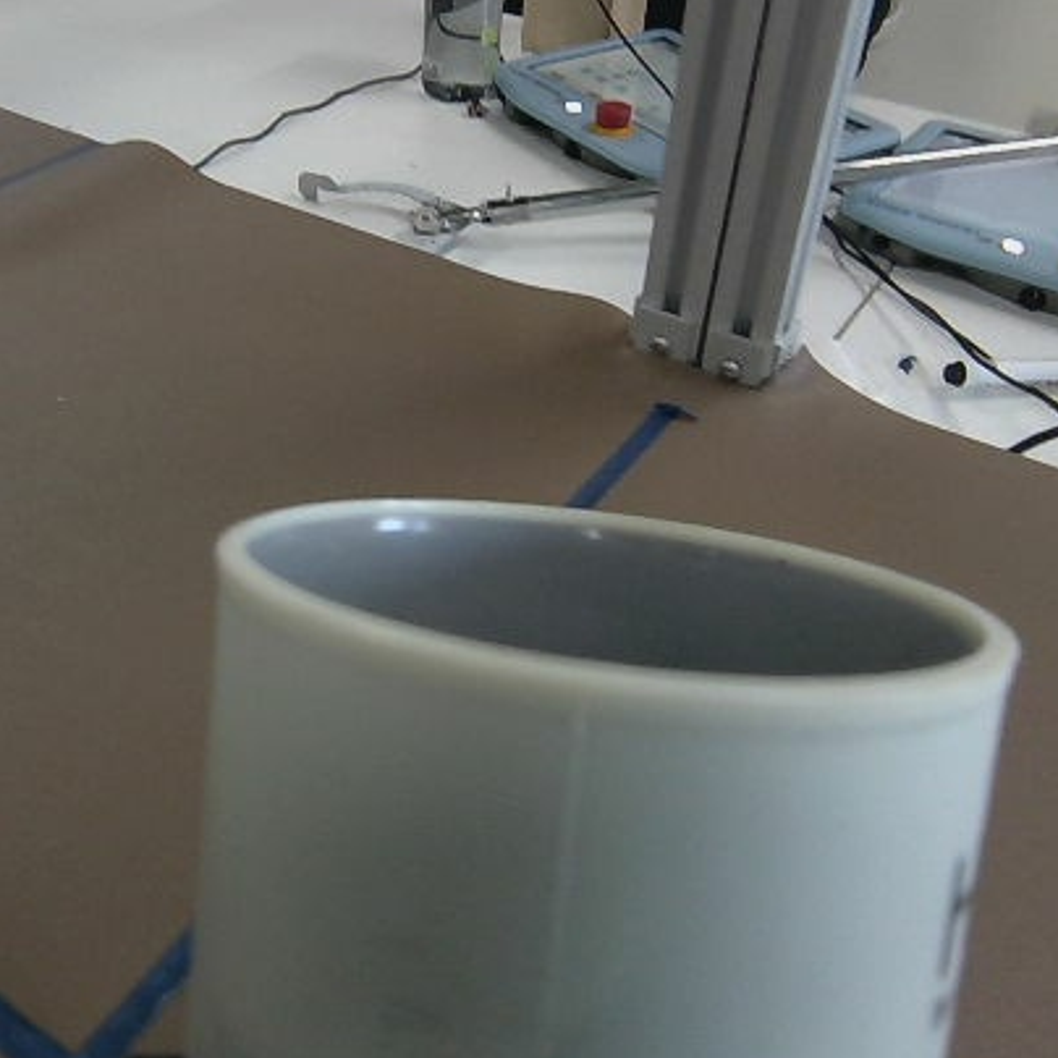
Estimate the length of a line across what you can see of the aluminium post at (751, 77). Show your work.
Actual span ≈ 6.5 cm
Opposite edges: (680, 61), (848, 101)
Apparent span = √((848 - 680)² + (101 - 61)²) = 173 px
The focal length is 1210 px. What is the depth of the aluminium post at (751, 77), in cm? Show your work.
Distance from the camera = focal length × actual span / apparent span = 1210 × 6.5 / 173 = 45.5 cm
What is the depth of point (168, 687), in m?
0.382
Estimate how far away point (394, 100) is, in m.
1.099
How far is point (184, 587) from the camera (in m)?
0.420
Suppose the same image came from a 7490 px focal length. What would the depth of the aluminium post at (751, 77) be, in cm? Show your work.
Distance from the camera = focal length × actual span / apparent span = 7490 × 6.5 / 173 = 281.4 cm
